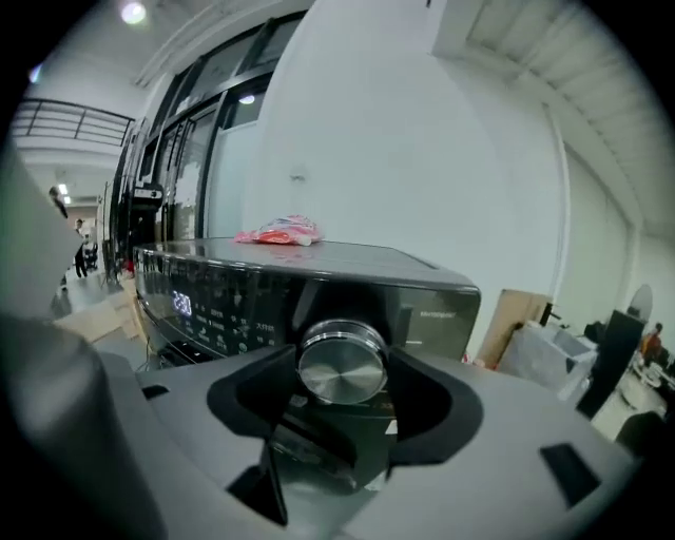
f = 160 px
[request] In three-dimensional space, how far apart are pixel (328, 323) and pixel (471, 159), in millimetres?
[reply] 1140
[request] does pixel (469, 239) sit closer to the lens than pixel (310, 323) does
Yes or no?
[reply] no
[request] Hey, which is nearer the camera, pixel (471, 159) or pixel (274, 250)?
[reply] pixel (274, 250)
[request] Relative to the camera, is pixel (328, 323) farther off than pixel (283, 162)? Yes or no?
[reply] no
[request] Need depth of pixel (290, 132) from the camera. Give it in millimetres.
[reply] 768
